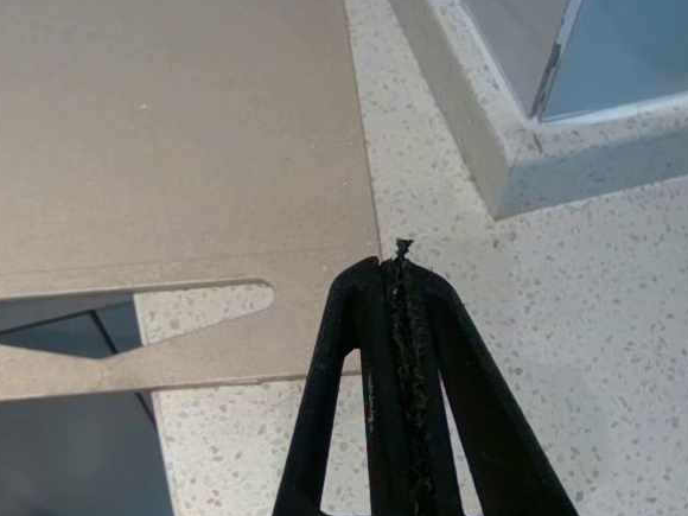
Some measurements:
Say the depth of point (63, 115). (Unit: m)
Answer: approximately 0.385 m
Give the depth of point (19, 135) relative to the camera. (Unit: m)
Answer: approximately 0.378 m
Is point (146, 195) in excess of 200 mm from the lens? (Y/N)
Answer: Y
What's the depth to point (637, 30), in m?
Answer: approximately 0.301 m
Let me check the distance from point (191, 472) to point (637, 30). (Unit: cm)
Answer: approximately 24.4 cm
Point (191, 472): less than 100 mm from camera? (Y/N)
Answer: N
